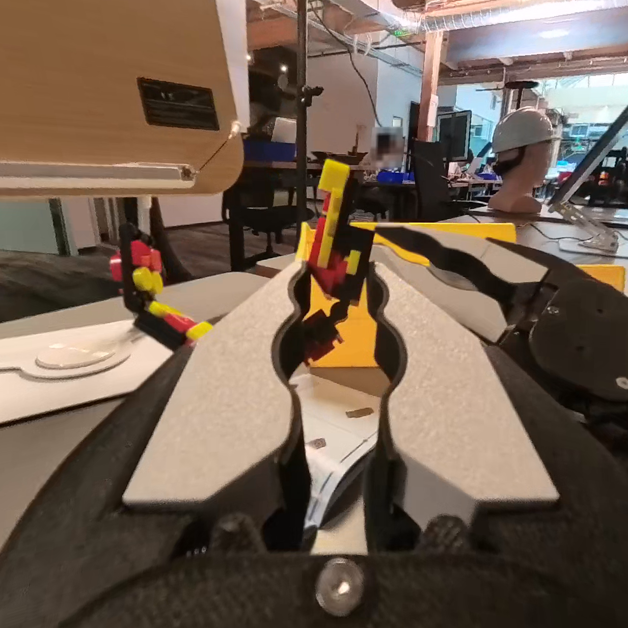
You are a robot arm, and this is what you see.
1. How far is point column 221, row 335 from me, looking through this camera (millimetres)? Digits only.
100
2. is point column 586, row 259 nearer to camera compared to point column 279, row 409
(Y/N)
N.
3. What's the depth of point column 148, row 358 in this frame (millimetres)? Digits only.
388
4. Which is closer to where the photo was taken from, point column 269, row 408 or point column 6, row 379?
point column 269, row 408
